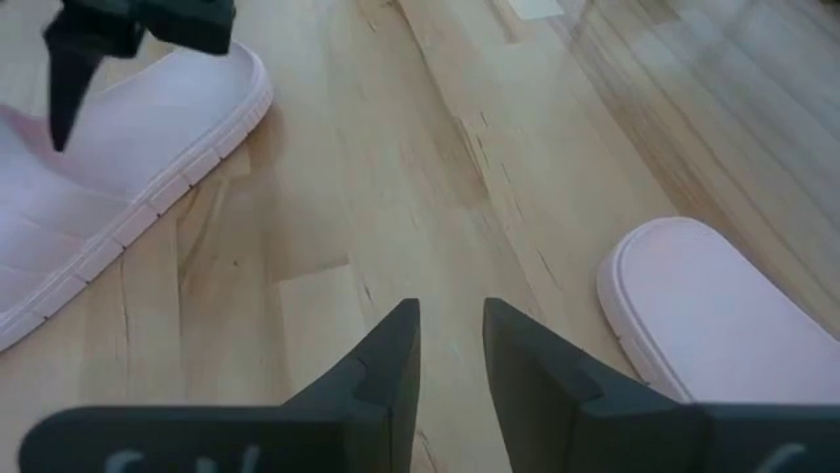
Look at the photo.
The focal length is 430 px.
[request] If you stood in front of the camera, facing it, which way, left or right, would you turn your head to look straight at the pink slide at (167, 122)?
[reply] right
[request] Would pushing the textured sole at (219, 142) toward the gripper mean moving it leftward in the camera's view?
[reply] no
